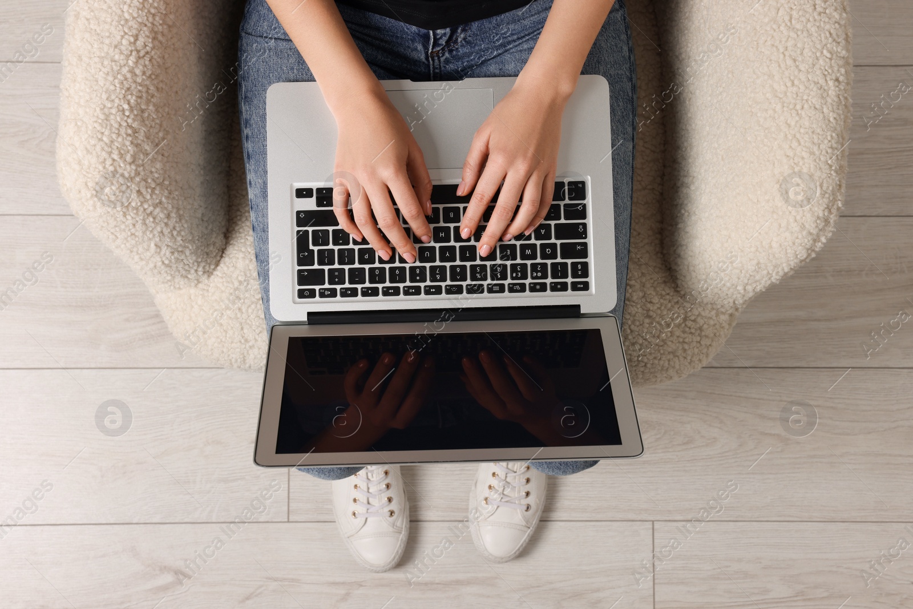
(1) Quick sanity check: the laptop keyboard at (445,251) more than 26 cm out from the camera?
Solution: Yes.
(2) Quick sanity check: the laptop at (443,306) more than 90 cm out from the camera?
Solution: No.
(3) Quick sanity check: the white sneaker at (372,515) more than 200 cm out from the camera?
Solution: No.
